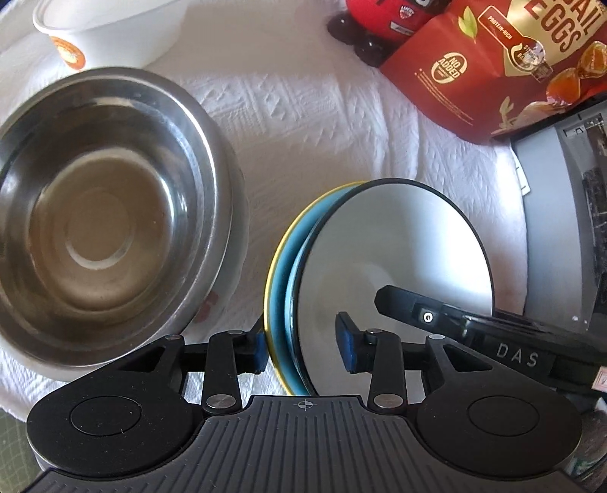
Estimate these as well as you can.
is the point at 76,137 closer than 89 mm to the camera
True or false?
false

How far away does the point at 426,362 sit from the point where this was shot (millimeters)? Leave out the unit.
81

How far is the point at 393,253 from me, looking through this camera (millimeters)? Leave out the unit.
174

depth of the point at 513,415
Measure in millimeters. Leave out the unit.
45

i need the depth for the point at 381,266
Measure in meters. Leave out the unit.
0.176

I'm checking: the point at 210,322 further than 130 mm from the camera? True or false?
true

